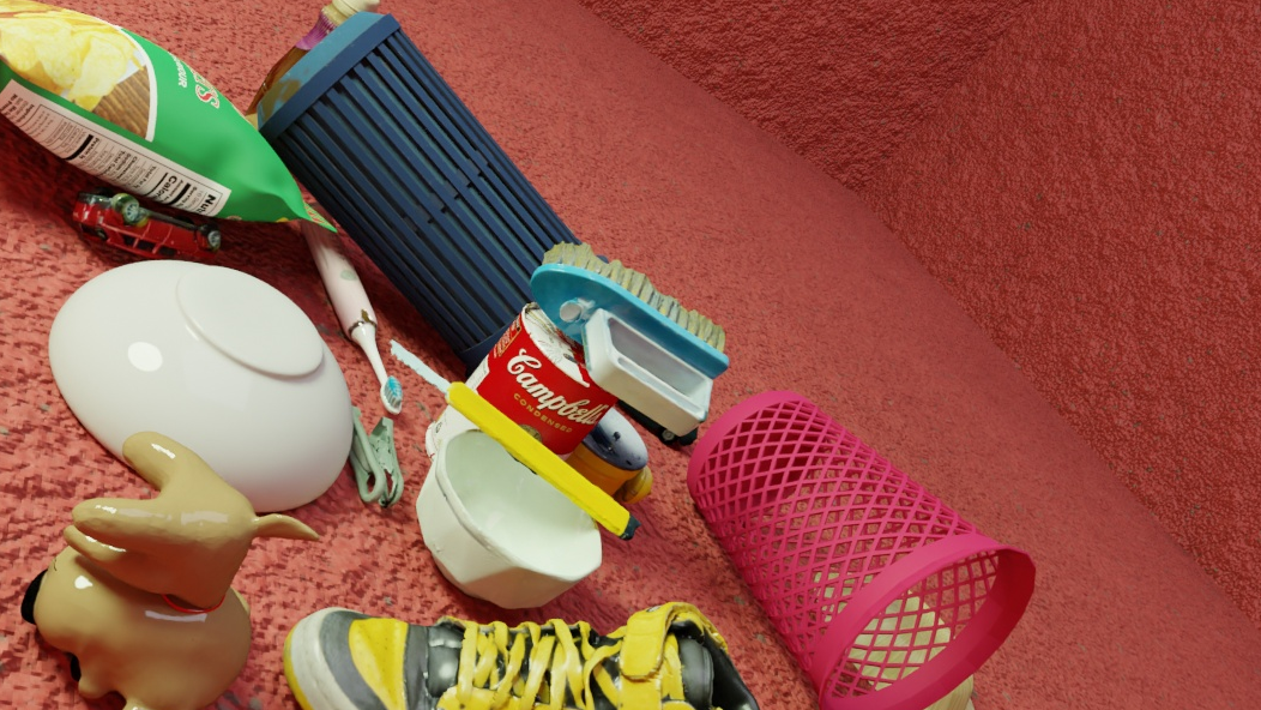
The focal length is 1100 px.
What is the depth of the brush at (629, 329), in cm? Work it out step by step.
Edge pixels: (532, 274), (711, 396)
Real span across the line of sight ≈ 13.6 cm
Apparent span = √((711 − 532)² + (396 − 274)²) = 217 px
Distance from the camera = focal length × real span ÷ apparent span = 1100 × 13.6 ÷ 217 = 68.9 cm
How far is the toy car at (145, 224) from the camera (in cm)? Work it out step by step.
Edge pixels: (74, 204), (215, 256)
Real span across the line of sight ≈ 9.4 cm
Apparent span = √((215 − 74)² + (256 − 204)²) = 150 px
Distance from the camera = focal length × real span ÷ apparent span = 1100 × 9.4 ÷ 150 = 68.9 cm
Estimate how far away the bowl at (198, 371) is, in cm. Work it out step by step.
Edge pixels: (57, 386), (348, 386)
Real span across the line of sight ≈ 16.3 cm
Apparent span = 348 − 57 = 291 px
Distance from the camera = focal length × real span ÷ apparent span = 1100 × 16.3 ÷ 291 = 61.6 cm
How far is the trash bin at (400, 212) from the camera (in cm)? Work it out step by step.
Edge pixels: (304, 54), (530, 303)
Real span across the line of sight ≈ 24.4 cm
Apparent span = √((530 − 304)² + (303 − 54)²) = 336 px
Distance from the camera = focal length × real span ÷ apparent span = 1100 × 24.4 ÷ 336 = 79.9 cm
